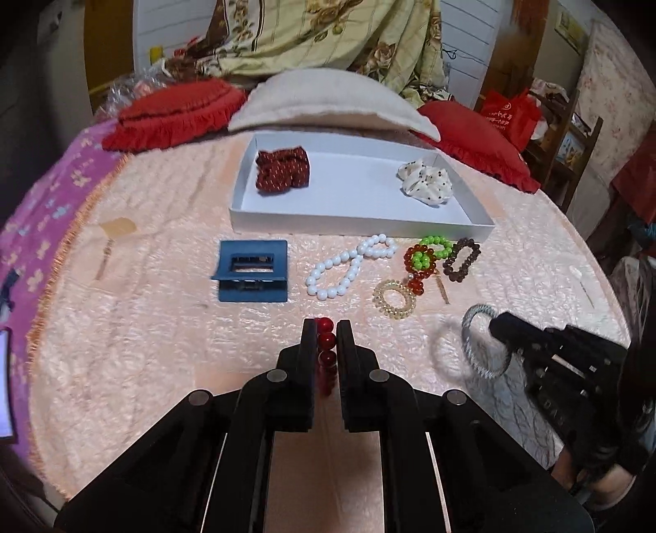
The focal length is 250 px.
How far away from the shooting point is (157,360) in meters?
0.163

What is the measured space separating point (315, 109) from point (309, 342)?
1.482ft

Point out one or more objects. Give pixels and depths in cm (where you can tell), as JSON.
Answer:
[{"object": "purple blanket", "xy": [32, 221]}, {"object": "cream pillow", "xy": [328, 102], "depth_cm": 40.8}, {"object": "floral quilt", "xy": [328, 37]}, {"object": "yellow coil tie", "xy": [393, 298]}, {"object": "red scrunchie", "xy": [283, 169], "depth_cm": 29.9}, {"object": "cream scrunchie", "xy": [426, 182], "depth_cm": 33.1}]

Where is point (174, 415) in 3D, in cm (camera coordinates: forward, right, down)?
(5.6, -4.5, 4.4)

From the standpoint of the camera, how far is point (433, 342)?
208mm

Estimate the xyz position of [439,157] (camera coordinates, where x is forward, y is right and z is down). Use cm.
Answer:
(40.7, 21.6, -21.0)

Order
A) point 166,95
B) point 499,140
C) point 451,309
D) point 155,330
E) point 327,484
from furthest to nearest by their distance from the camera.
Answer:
1. point 499,140
2. point 166,95
3. point 451,309
4. point 155,330
5. point 327,484

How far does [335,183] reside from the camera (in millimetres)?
338

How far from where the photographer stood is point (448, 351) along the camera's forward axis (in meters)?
0.203

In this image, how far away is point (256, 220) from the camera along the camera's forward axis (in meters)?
0.248

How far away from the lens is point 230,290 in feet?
0.686

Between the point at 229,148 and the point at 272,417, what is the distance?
1.395ft

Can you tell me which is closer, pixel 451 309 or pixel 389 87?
pixel 451 309

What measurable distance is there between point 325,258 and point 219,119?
367 mm

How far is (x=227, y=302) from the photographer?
20.7 centimetres

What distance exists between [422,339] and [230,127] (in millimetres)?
468

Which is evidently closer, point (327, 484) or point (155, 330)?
point (327, 484)

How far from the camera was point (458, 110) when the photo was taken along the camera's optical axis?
1.741 ft
